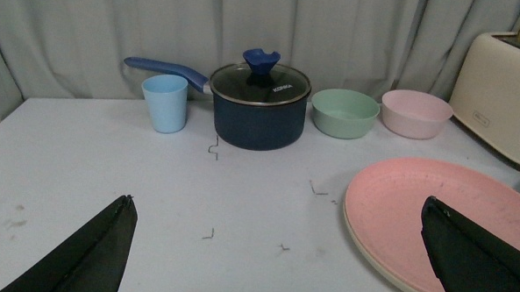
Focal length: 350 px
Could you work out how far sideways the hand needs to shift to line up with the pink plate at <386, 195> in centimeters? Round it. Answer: right 19
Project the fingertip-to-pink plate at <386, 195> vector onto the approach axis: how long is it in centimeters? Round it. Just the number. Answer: 28
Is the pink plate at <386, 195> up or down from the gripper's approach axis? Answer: down
